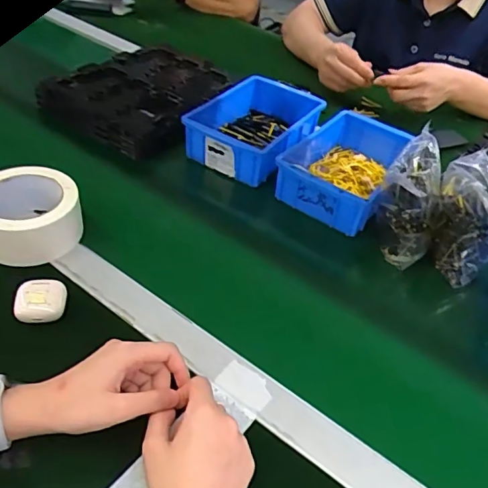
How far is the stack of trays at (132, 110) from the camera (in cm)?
79.5
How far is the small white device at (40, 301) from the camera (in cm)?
47.4
